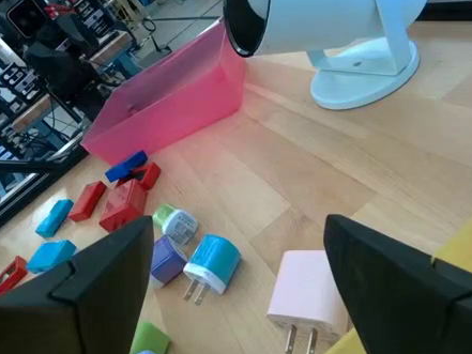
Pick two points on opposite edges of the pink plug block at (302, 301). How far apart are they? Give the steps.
Actual size: about 5.2 cm
Endpoints: (285, 253), (316, 339)
Size in pixels = sqrt((316 - 285)^2 + (339 - 253)^2) = 91 px
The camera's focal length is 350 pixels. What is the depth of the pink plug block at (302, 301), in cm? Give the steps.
Depth = focal length * actual size / size in pixels = 350 * 5.2 / 91 = 20.0 cm
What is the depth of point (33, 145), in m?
2.087
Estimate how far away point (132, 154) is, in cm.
51.9
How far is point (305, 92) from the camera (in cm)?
39.5
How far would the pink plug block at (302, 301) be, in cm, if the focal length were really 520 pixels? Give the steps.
Depth = focal length * actual size / size in pixels = 520 * 5.2 / 91 = 29.7 cm
